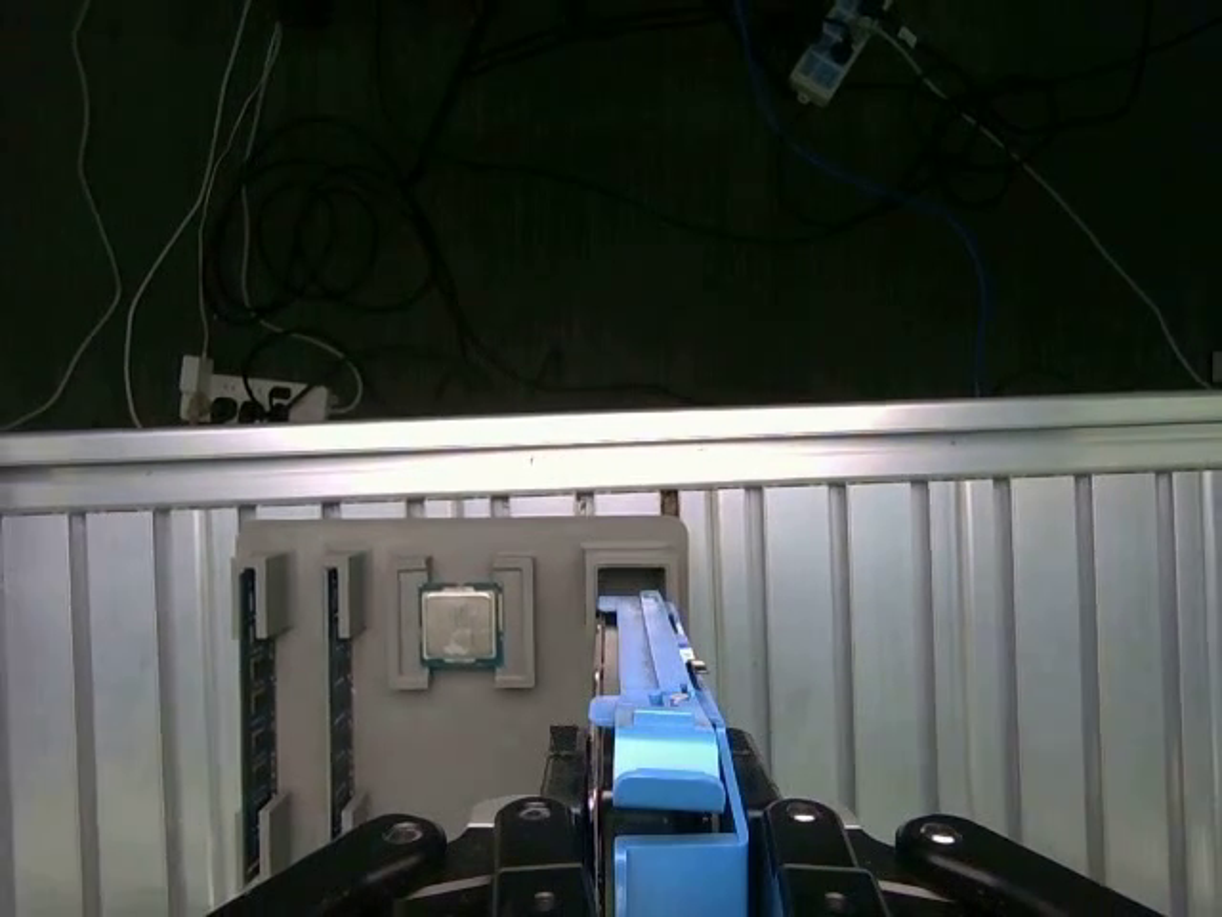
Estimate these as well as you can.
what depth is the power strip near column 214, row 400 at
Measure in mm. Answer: Estimated at 1159 mm.
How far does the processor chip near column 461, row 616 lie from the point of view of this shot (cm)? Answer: It's roughly 33.6 cm from the lens.
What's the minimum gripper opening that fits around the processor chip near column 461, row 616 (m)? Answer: Best guess: 0.034 m.
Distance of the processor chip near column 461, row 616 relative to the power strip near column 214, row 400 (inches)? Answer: roughly 39.5 in
